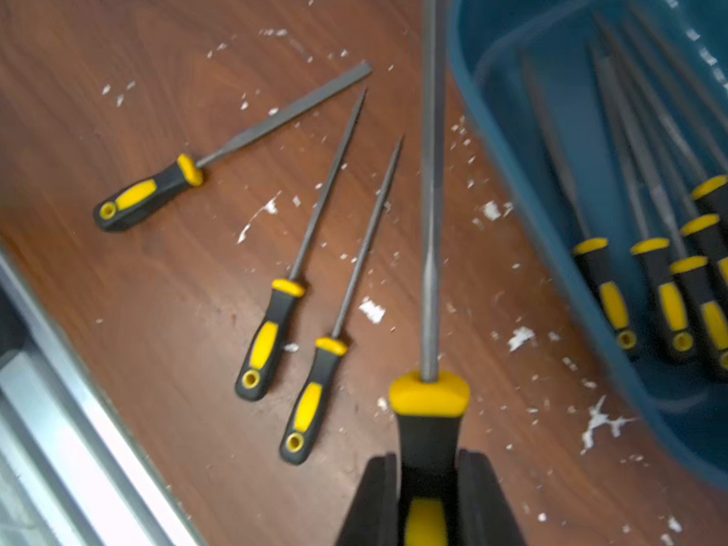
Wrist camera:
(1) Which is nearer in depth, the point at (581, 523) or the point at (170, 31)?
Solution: point at (581, 523)
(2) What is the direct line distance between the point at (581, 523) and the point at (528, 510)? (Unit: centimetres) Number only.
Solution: 2.8
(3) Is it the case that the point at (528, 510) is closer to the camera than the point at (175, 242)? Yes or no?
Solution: Yes.
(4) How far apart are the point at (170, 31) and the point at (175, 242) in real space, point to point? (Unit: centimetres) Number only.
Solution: 13.2
